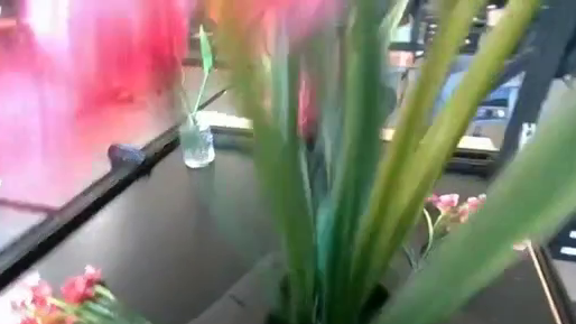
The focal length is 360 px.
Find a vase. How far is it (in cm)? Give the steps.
Pixel: (195, 132)
Endpoints: (193, 118), (200, 167)
Size in the image = sqrt((200 - 193)**2 + (167 - 118)**2) = 49 px
Real size ~ 10.3 cm
Depth = focal length * real size / size in the image = 360 * 10.3 / 49 = 75.7 cm
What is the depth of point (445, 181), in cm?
70.7
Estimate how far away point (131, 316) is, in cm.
44.9
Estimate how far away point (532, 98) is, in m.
0.63
